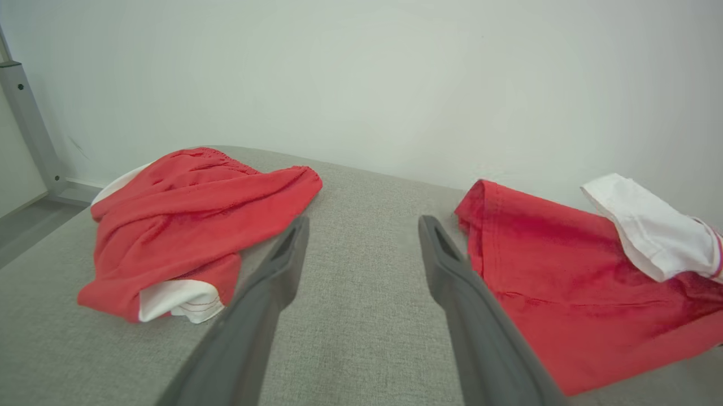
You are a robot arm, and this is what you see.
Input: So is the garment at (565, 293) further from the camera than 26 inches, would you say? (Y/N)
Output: N
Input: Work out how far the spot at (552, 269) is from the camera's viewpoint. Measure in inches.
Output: Approximately 11.1 inches
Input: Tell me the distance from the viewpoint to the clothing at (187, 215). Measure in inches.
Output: Approximately 9.4 inches
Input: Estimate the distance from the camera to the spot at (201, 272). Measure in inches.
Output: Approximately 7.7 inches
